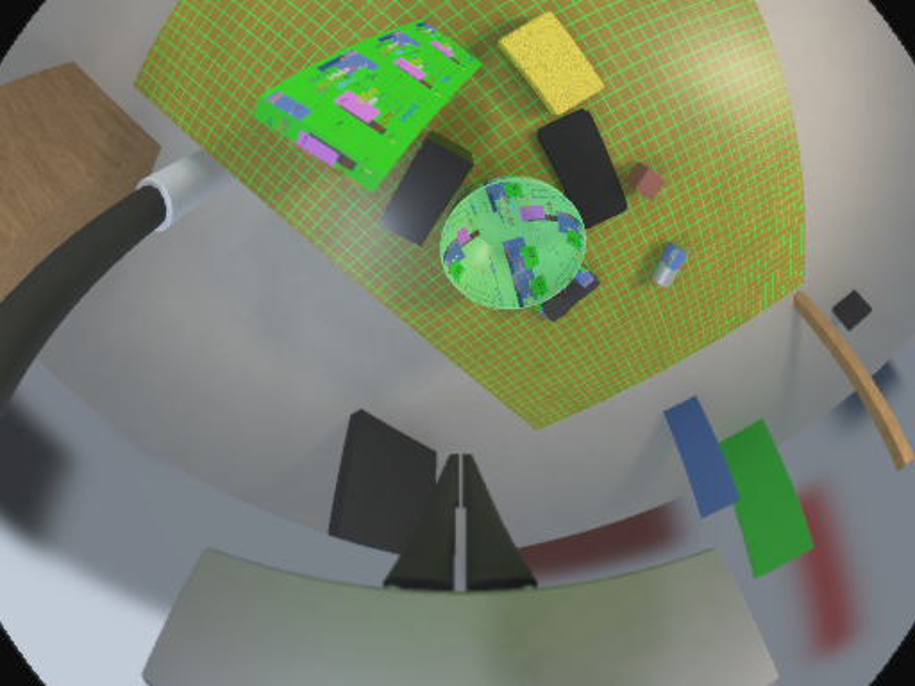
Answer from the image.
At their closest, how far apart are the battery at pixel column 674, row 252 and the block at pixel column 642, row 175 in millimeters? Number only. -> 86
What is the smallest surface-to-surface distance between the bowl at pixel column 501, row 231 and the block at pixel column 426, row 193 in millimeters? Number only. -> 6
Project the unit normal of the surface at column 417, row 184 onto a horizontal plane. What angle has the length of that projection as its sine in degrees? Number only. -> 0
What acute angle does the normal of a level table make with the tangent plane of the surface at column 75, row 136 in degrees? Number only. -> 0
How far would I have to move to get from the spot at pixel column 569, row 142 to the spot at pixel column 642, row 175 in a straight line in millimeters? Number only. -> 95
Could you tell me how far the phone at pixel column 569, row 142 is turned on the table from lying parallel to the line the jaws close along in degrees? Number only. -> 58
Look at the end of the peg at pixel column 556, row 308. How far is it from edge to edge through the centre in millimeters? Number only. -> 37
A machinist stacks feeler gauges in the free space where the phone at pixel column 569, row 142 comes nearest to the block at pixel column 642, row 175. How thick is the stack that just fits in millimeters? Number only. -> 9
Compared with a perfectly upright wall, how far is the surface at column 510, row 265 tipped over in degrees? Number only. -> 50
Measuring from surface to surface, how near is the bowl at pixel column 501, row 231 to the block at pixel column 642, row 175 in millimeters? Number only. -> 89
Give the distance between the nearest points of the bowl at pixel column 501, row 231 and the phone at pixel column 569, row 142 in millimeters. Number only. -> 29
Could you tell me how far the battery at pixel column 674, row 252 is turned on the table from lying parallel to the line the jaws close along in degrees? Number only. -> 79
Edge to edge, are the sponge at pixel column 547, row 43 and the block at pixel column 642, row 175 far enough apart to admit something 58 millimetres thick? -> Yes
